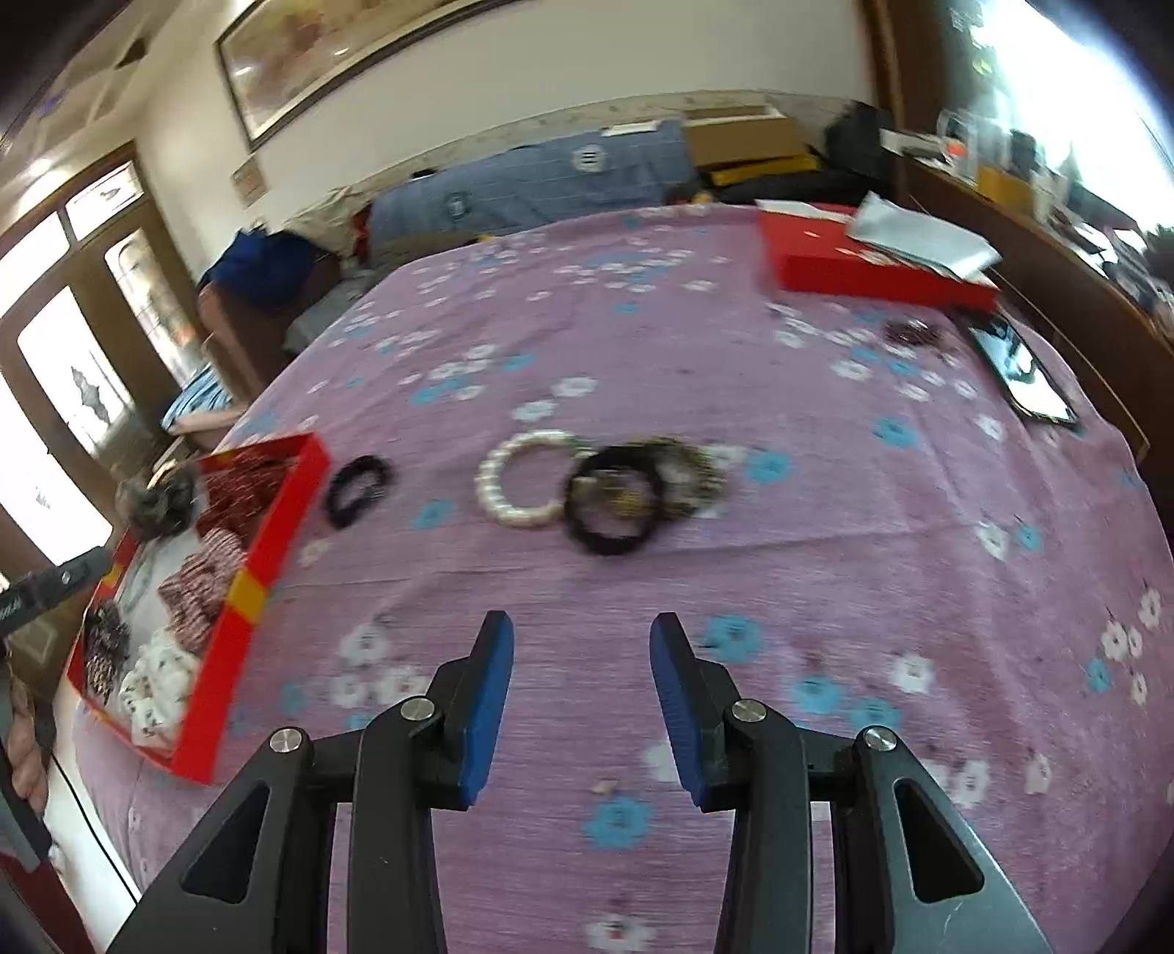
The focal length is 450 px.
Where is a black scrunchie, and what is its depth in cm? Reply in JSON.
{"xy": [613, 459], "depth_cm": 22.7}
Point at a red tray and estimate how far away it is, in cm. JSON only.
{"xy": [226, 650], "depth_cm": 19.4}
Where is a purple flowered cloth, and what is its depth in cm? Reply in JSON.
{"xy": [939, 568], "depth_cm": 15.9}
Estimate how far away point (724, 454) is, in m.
0.233
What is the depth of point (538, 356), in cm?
34.2
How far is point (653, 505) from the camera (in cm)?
20.9
